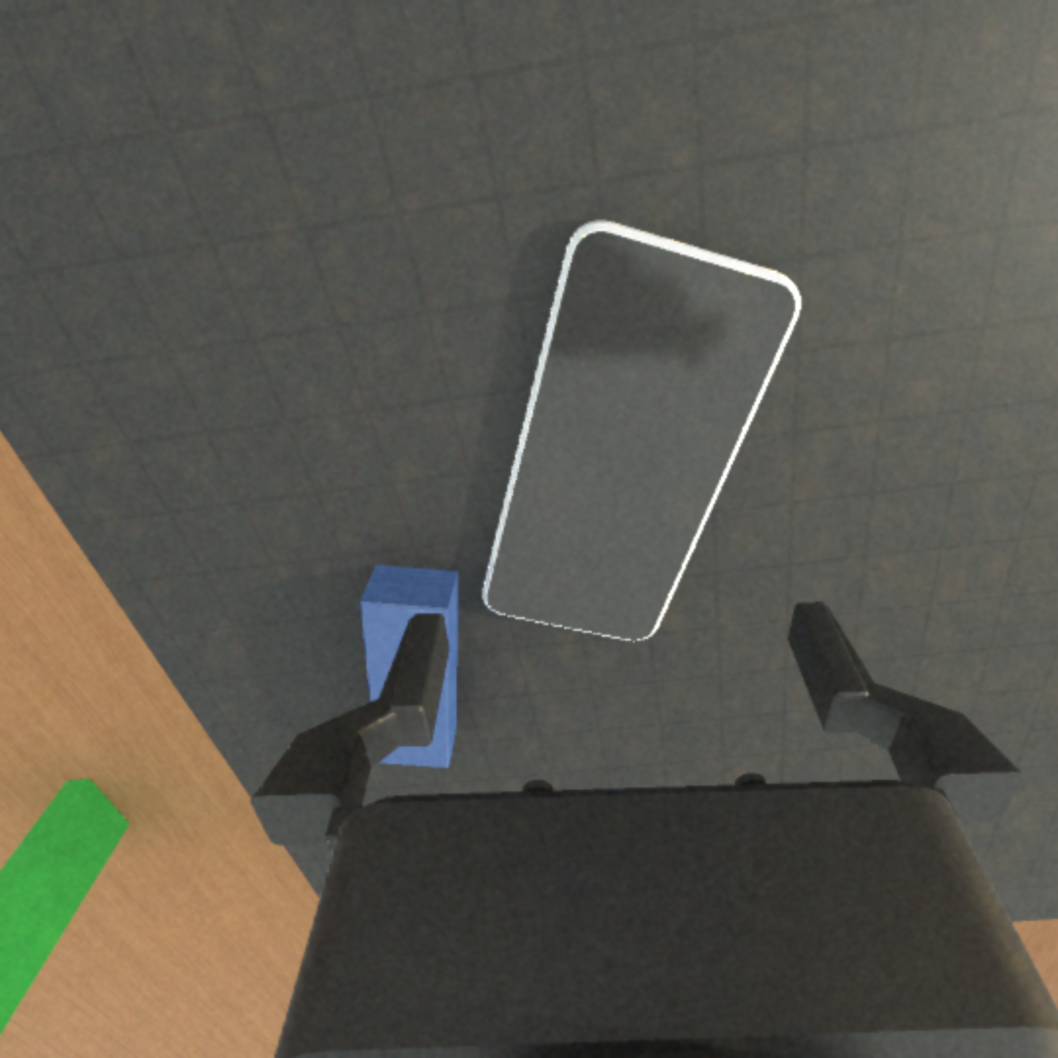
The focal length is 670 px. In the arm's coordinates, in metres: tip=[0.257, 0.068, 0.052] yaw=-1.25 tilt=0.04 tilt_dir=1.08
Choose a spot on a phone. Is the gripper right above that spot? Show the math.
Phone: pixel (631, 426)
Where the gripper would land: (606, 444)
Offset right in the picture ~ 0.010 m
Offset up in the picture ~ 0.007 m
Picture right, in the arm's axes = (cos(yaw), sin(yaw)) = (cos(-1.25), sin(-1.25)) = (0.315, -0.949)
Picture up, in the arm's axes = (-sin(yaw), cos(yaw)) = (0.949, 0.315)
Move = offset right * picture right + offset up * picture up = 0.010 * (0.315, -0.949) + 0.007 * (0.949, 0.315) = (0.010, -0.007) m
Goal = tip + move = (0.257, 0.068) + (0.010, -0.007) = (0.267, 0.061) m
Length of the move = sqrt(0.010**2 + (-0.007)**2) = 0.012 m
Lined up (within 0.02 m)? 0.012 < 0.02, so yes
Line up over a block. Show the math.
Block: pixel (383, 637)
Where the gripper would land: (606, 444)
Offset right in the picture ~ -0.089 m
Offset up in the picture ~ -0.076 m
Picture right, in the arm's axes = (cos(yaw), sin(yaw)) = (cos(-1.25), sin(-1.25)) = (0.315, -0.949)
Picture up, in the arm's axes = (-sin(yaw), cos(yaw)) = (0.949, 0.315)
Move = offset right * picture right + offset up * picture up = -0.089 * (0.315, -0.949) + (-0.076) * (0.949, 0.315) = (-0.100, 0.061) m
Goal = tip + move = (0.257, 0.068) + (-0.100, 0.061) = (0.157, 0.129) m
Length of the move = sqrt((-0.100)**2 + 0.061**2) = 0.117 m
Lined up to begin with (within 0.02 m)? 0.117 >= 0.02, so no
